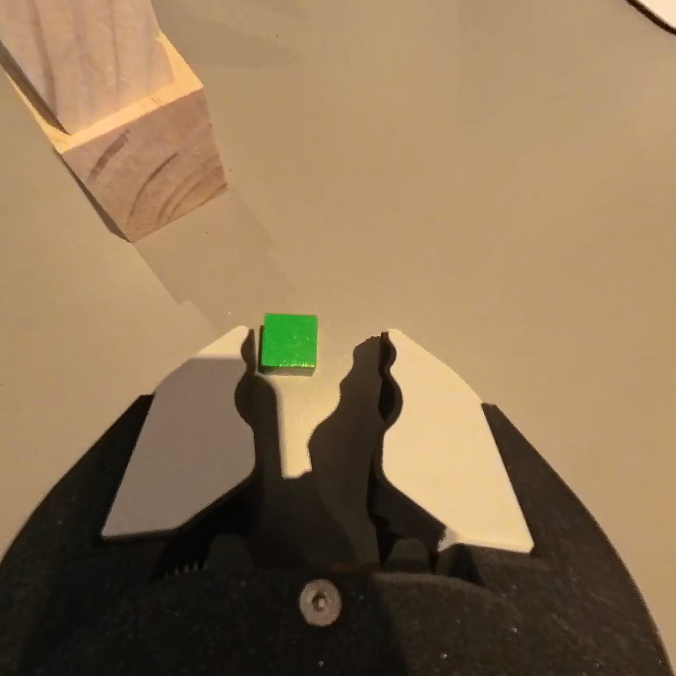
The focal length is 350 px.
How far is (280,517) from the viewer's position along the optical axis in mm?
131

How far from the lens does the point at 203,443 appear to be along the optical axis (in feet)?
0.243

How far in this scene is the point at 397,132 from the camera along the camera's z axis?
0.189 m

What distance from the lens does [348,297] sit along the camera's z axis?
0.525 feet

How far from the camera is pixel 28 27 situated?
0.083 m

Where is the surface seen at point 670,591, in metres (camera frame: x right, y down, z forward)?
(0.130, 0.101, 0.143)

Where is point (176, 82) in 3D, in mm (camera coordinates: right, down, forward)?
(-54, -83, 118)

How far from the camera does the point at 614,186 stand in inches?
7.76

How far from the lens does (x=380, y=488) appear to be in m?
0.070

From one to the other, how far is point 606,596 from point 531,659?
0.064ft

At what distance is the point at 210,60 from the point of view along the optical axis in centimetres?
18.5

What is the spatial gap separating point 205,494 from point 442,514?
0.143 ft

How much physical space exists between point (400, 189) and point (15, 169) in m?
0.177

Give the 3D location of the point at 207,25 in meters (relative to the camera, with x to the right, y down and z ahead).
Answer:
(-0.070, -0.163, 0.191)

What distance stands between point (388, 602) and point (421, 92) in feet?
0.743

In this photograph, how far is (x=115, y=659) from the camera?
40 millimetres

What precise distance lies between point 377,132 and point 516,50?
0.103 metres

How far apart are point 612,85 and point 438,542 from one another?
27.1 cm
